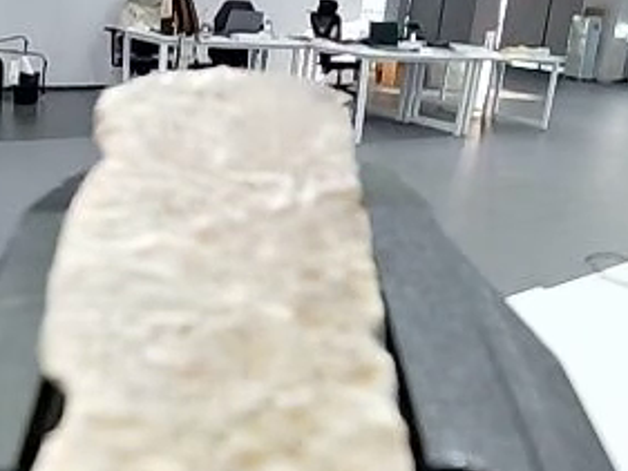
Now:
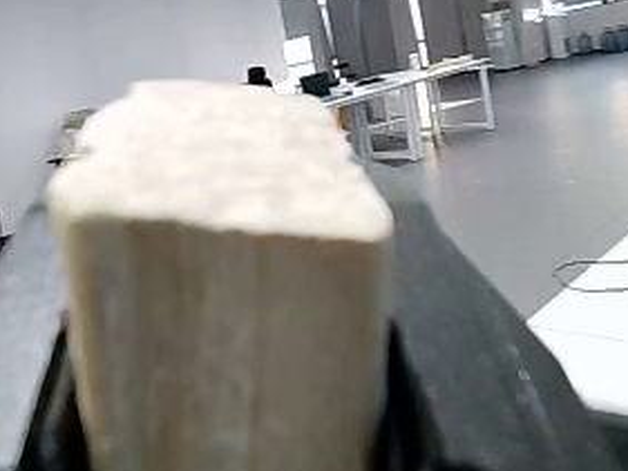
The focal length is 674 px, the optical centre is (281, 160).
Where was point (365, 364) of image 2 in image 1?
moved
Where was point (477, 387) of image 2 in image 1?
on the gripper
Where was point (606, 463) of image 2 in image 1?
on the gripper
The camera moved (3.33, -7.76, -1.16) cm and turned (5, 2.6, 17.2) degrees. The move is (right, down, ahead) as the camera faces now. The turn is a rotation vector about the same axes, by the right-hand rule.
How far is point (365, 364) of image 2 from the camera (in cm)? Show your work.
In image 1: it moved, so can't triangulate
Depth by eye ≈ 5.8 cm
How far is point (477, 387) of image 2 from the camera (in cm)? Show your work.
In image 1: it moves with the camera, so can't triangulate
Depth by eye ≈ 5.7 cm
